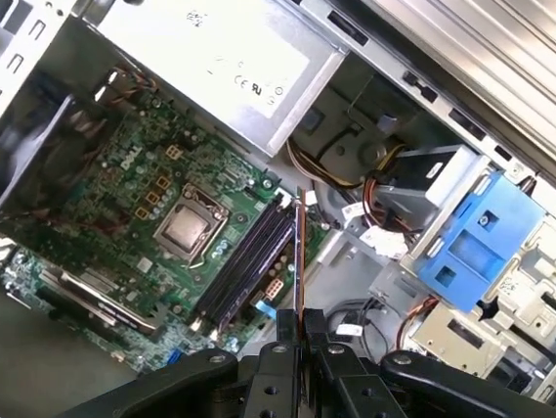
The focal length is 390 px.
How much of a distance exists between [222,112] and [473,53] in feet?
0.974

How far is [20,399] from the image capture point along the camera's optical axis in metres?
0.283

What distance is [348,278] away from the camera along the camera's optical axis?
41.7 cm

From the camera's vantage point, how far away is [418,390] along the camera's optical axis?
10.0 cm

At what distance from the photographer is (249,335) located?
1.310 ft

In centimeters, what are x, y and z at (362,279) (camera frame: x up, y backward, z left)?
(-7.6, -41.8, -9.1)

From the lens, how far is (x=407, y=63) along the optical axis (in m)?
0.230

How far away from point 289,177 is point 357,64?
16.2cm

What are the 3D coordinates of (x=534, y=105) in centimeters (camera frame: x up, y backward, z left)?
(10.7, -40.6, -26.6)

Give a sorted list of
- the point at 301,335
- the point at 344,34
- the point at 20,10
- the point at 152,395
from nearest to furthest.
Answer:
the point at 152,395 < the point at 301,335 < the point at 344,34 < the point at 20,10

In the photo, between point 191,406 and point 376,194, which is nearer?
point 191,406

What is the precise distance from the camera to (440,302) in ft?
0.833

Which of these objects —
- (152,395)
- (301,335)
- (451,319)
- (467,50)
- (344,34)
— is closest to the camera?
(152,395)

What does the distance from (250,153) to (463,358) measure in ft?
0.835

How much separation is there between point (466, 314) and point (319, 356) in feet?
0.586

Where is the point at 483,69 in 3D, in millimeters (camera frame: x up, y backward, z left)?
(142, -397, -208)

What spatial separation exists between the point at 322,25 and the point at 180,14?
0.277ft

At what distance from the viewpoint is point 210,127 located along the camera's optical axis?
383 mm

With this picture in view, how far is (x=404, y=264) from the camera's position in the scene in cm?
25.2

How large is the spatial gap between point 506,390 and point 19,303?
42.8 cm

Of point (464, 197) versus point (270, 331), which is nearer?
point (464, 197)

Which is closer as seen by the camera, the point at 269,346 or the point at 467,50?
the point at 269,346

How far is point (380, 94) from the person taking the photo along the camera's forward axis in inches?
9.53
